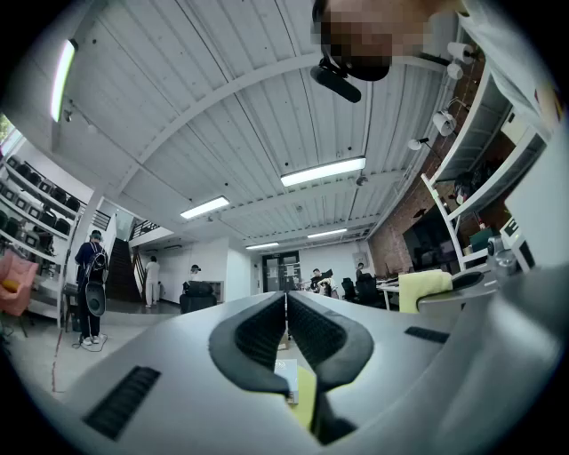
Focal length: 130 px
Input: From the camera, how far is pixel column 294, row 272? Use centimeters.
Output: 531.5 centimeters
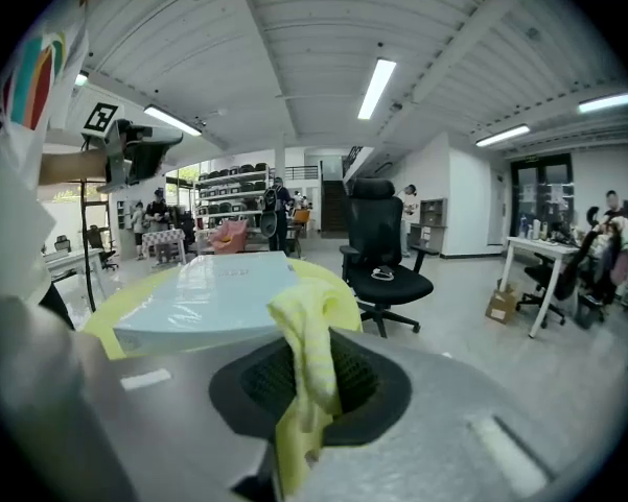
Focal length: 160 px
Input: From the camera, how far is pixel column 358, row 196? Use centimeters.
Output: 118.9 centimeters
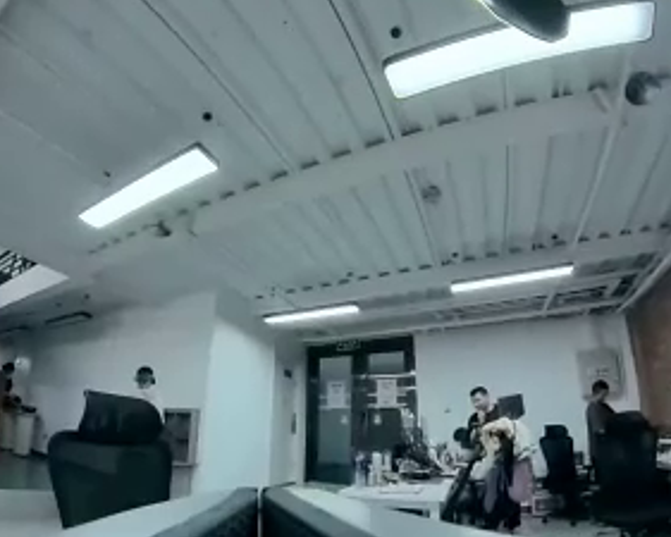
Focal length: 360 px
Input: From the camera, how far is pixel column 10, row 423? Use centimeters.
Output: 383.4 centimeters
